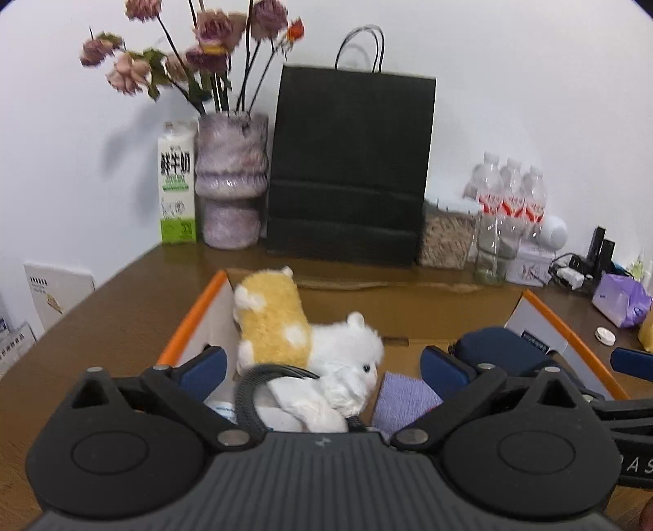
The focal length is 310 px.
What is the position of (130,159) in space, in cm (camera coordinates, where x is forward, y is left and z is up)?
(57.6, 45.5, 26.9)

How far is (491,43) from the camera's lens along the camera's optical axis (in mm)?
425

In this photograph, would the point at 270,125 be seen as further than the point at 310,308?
Yes

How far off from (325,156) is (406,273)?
0.765 ft

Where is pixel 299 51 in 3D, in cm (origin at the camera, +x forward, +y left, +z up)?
(47.2, 4.7, 42.7)

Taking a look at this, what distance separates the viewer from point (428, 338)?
0.314 meters

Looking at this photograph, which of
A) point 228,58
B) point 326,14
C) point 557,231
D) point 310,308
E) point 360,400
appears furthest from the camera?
point 557,231

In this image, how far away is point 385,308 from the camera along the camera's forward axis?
0.297 m

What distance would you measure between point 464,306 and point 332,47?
51.4 cm

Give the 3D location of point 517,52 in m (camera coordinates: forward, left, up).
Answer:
(0.422, -0.414, 0.473)

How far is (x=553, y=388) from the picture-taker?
0.240ft

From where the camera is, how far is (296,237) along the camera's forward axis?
50.9 centimetres

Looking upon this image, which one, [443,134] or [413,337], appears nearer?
[413,337]

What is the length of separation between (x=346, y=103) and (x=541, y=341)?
0.424m

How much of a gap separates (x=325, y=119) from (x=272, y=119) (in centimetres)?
13.8

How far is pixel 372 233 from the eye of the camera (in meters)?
0.497

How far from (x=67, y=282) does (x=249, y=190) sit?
742 millimetres

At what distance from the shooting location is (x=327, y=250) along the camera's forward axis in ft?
1.681

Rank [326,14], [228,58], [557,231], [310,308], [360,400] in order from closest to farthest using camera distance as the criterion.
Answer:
[360,400] → [310,308] → [228,58] → [326,14] → [557,231]

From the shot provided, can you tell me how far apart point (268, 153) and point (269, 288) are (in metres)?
0.352

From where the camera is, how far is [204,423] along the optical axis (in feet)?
0.209

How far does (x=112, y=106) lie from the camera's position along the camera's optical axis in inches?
20.54

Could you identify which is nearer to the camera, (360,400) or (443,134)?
(360,400)
